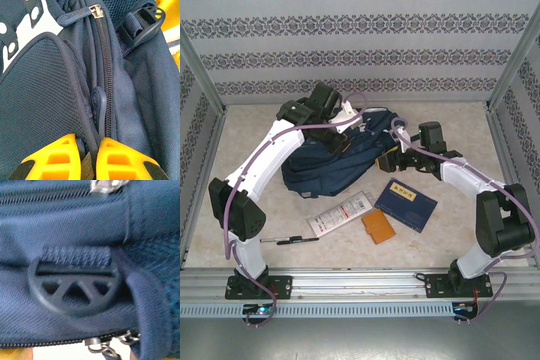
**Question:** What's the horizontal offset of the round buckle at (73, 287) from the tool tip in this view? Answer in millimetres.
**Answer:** left: 4

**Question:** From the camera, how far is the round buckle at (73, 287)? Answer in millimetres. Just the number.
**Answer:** 64

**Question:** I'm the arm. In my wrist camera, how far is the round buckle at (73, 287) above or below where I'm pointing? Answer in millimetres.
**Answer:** up: 45

